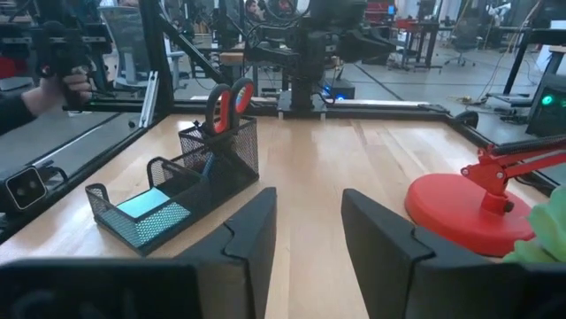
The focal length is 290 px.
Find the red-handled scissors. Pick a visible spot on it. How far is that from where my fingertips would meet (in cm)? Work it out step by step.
Where the fingertips would meet: pixel (309, 207), depth ~ 10.9 cm
Red-handled scissors: pixel (234, 96), depth ~ 34.8 cm
Ahead = object depth - fingertip depth = 34.8 - 10.9 = 23.9 cm
Right of the fingertips ~ -6.9 cm
Down from the fingertips ~ -9.6 cm
Straight-line distance = sqrt(ahead**2 + right**2 + down**2) = sqrt(23.9**2 + (-6.9)**2 + (-9.6)**2) = 26.7 cm
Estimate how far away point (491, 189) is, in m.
0.34
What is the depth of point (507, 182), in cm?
32.6
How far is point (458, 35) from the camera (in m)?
4.30
